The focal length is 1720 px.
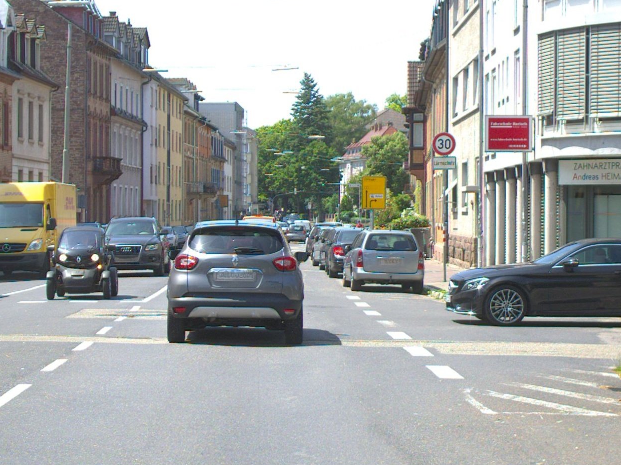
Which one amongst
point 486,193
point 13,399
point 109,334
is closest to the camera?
point 13,399

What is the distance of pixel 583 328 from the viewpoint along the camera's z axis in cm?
2529

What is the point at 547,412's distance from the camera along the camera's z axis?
13904 mm

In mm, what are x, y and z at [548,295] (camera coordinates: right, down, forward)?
(3716, 983, 26989)

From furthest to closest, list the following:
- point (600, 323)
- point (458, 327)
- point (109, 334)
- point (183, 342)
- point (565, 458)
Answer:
point (600, 323) > point (458, 327) > point (109, 334) > point (183, 342) > point (565, 458)

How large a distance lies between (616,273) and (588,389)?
436 inches

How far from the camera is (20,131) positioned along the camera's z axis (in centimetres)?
7462

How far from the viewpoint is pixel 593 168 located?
117 ft

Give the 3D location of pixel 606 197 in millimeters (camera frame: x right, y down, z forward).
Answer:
(6123, -724, 35807)

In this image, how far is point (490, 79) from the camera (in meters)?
51.8

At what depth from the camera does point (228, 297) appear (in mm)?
21059

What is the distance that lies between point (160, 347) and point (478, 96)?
119 feet

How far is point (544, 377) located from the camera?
1712 centimetres

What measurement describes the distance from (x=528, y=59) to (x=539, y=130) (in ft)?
14.7

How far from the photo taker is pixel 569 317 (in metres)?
28.2

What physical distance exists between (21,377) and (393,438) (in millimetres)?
5453

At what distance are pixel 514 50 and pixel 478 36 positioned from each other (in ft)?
36.4

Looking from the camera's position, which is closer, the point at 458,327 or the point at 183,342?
the point at 183,342

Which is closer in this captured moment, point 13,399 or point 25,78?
point 13,399

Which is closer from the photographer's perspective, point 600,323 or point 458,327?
point 458,327

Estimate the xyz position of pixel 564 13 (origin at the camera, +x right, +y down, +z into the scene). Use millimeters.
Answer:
(5279, -4530, 36022)

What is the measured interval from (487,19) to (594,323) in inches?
1049

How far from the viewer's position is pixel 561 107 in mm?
35851
